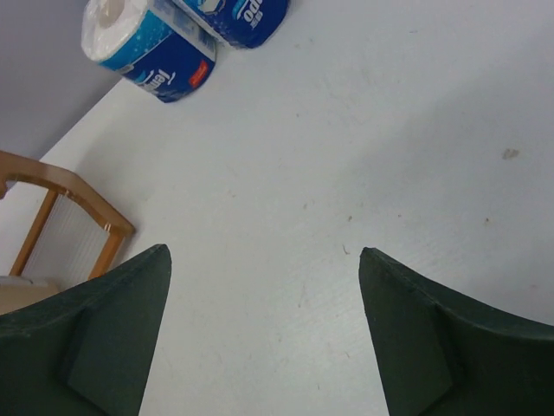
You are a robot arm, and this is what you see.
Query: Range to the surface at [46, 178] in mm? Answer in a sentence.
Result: The estimated depth of the surface at [46, 178] from the camera is 465 mm.
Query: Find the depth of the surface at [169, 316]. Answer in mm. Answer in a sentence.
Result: The photo places the surface at [169, 316] at a depth of 414 mm.
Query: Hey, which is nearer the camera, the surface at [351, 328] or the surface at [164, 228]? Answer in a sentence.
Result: The surface at [351, 328] and the surface at [164, 228] differ in depth, and the closer of them is the surface at [351, 328].
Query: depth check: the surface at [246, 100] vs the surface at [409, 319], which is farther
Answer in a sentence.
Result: From the camera's viewpoint, the farther of the surface at [246, 100] and the surface at [409, 319] is the surface at [246, 100].
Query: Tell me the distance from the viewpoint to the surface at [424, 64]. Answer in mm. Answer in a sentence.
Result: From where the picture was taken, the surface at [424, 64] is about 324 mm away.
